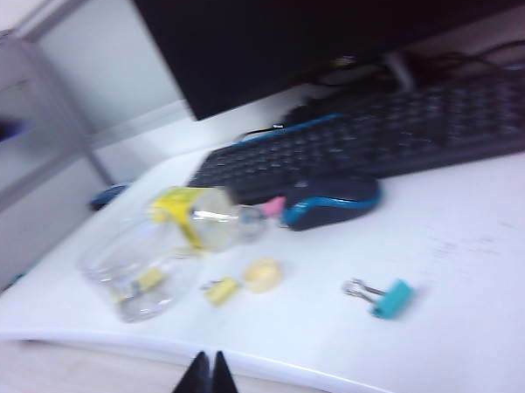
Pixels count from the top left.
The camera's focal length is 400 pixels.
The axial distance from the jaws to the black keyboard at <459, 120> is 29 centimetres.
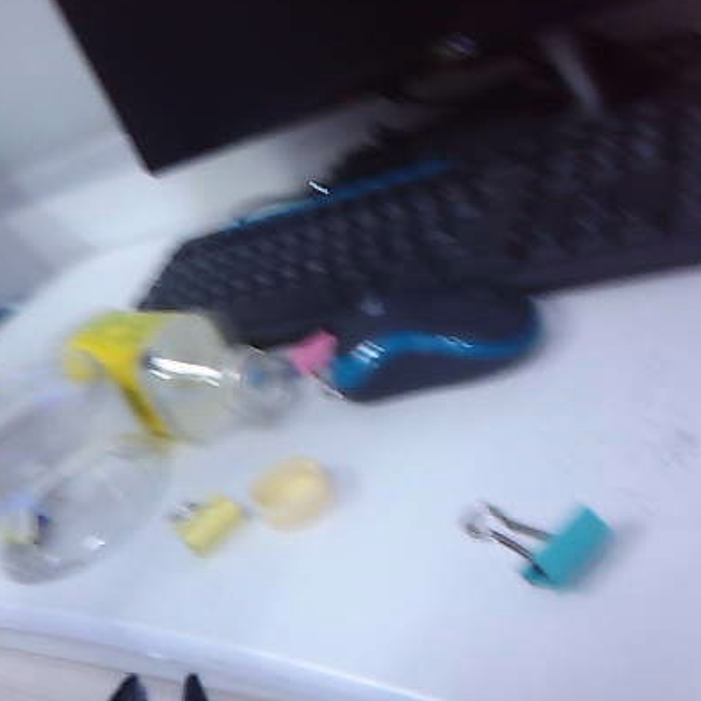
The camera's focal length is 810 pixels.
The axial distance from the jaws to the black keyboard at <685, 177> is 30 centimetres.
